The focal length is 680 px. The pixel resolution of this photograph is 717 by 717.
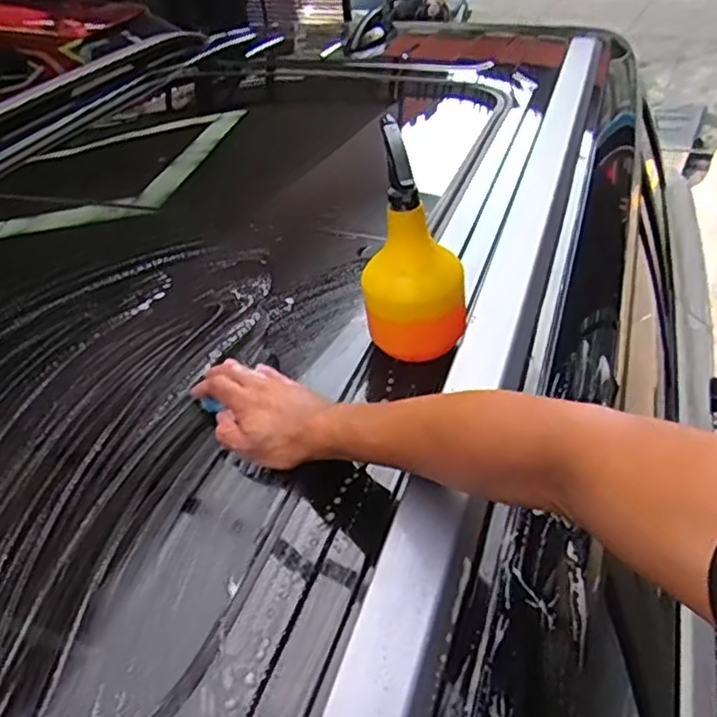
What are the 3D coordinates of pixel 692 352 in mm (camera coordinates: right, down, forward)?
(777, -13, 1577)

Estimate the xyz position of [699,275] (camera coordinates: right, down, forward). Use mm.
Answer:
(883, -214, 1761)

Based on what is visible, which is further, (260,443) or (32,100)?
(32,100)

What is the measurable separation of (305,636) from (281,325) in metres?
0.382

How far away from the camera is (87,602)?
0.537 meters

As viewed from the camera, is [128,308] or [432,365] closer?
[432,365]

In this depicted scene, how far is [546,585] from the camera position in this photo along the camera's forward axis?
1.794ft

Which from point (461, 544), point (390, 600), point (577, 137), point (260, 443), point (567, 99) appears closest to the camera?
point (390, 600)

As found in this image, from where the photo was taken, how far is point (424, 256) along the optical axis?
66.4 centimetres

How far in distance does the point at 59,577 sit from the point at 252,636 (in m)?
0.173

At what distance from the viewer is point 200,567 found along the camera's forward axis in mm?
556

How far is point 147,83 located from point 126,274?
1.024 meters

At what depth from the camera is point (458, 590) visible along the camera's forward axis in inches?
19.02

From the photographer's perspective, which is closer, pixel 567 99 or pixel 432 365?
pixel 432 365

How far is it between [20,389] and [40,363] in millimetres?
43

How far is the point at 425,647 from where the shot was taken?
1.448ft

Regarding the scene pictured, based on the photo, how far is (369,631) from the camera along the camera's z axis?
1.474ft

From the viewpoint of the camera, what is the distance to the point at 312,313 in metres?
0.811

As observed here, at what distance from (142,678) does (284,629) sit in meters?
0.106

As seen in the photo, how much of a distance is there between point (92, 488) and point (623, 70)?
5.694 ft

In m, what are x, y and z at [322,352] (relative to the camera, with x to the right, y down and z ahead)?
(-0.040, -0.006, 0.758)

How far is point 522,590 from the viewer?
0.532 m

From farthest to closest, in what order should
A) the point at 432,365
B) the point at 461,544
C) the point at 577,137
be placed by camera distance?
the point at 577,137 → the point at 432,365 → the point at 461,544
